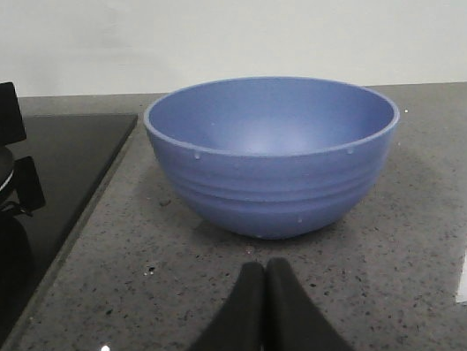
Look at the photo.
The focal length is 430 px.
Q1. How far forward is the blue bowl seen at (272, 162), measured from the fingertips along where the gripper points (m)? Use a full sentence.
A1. Along where the gripper points, the separation between its tips and the blue bowl seen at (272, 162) is 0.086 m.

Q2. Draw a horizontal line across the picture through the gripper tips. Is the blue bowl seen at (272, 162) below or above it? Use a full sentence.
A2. In the picture, the blue bowl seen at (272, 162) is above the gripper tips.

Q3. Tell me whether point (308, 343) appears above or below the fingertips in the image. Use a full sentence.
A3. In the image, point (308, 343) is below the fingertips.

